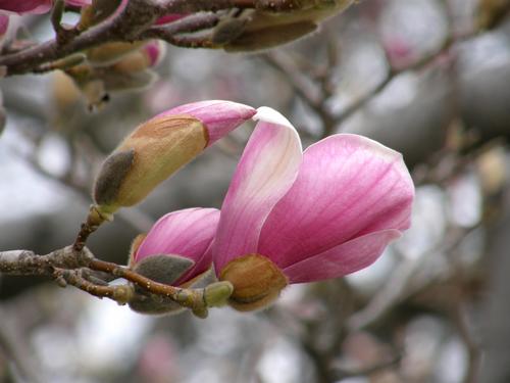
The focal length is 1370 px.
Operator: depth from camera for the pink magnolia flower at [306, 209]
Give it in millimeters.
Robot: 389 millimeters
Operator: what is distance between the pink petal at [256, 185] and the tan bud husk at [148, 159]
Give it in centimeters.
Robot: 3 centimeters
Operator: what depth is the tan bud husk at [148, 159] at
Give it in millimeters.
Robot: 384 millimeters
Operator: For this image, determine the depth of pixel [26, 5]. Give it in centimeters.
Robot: 40 centimeters
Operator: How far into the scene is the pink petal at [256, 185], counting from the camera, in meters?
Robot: 0.39 meters
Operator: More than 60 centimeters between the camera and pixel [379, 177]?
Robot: no
